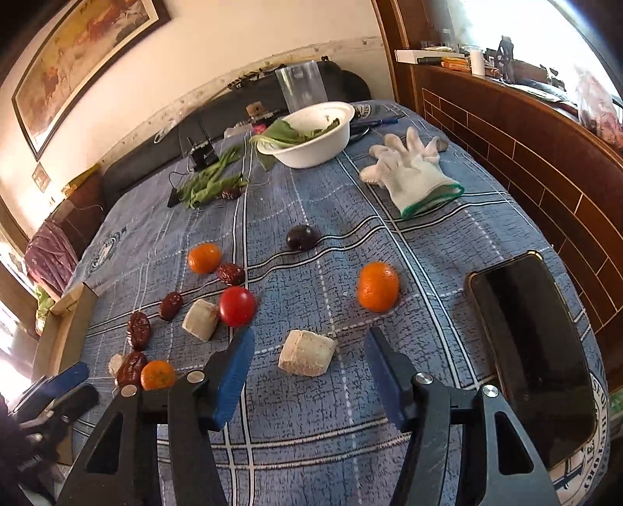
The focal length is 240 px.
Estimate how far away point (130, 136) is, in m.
1.167
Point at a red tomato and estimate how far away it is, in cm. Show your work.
Pixel: (238, 306)
Edges: (234, 327), (241, 286)
Size in pixels = sqrt((241 - 234)^2 + (327 - 286)^2) = 42 px
Actual size ≈ 3.2 cm
Distance = focal length * actual size / size in pixels = 240 * 3.2 / 42 = 18.3 cm
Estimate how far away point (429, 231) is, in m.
0.190
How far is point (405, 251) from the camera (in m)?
0.179
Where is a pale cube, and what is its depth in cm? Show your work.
Pixel: (308, 352)
Edges: (282, 346), (330, 362)
Size in pixels = sqrt((330 - 282)^2 + (362 - 346)^2) = 51 px
Actual size ≈ 3.0 cm
Distance = focal length * actual size / size in pixels = 240 * 3.0 / 51 = 14.1 cm
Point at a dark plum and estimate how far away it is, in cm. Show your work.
Pixel: (301, 238)
Edges: (285, 238), (320, 238)
Size in pixels = 320 - 285 = 35 px
Actual size ≈ 3.1 cm
Distance = focal length * actual size / size in pixels = 240 * 3.1 / 35 = 21.3 cm
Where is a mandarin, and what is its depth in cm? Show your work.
Pixel: (378, 287)
Edges: (378, 261), (378, 313)
Size in pixels = 313 - 261 = 52 px
Actual size ≈ 3.4 cm
Distance = focal length * actual size / size in pixels = 240 * 3.4 / 52 = 15.7 cm
